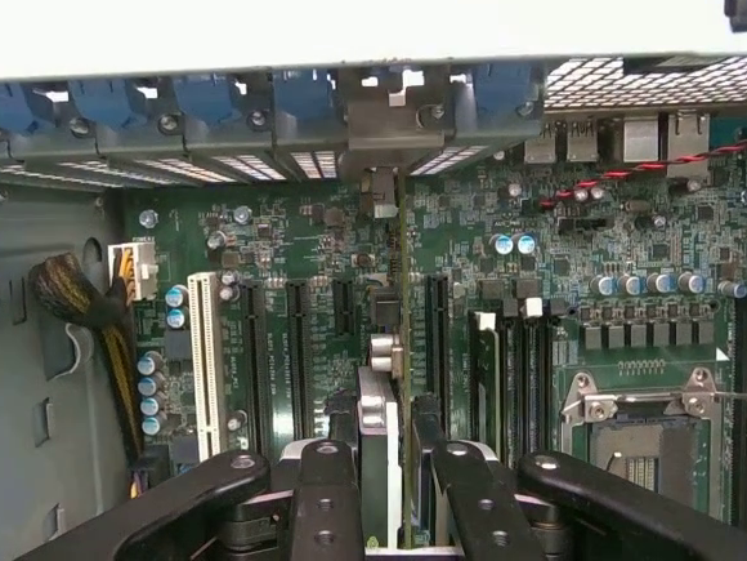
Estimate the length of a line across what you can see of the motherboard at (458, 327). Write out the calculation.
Physical size ≈ 27.4 cm
Opposite edges: (137, 318), (734, 336)
Apparent size = √((734 − 137)² + (336 − 318)²) = 597 px
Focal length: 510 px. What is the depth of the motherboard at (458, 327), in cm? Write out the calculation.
Distance from the camera = focal length × physical size ÷ apparent size = 510 × 27.4 ÷ 597 = 23.4 cm
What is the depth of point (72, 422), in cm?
18.8
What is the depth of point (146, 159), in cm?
12.6
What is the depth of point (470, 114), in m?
0.115
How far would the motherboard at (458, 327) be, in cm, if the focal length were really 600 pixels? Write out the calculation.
Distance from the camera = focal length × physical size ÷ apparent size = 600 × 27.4 ÷ 597 = 27.5 cm
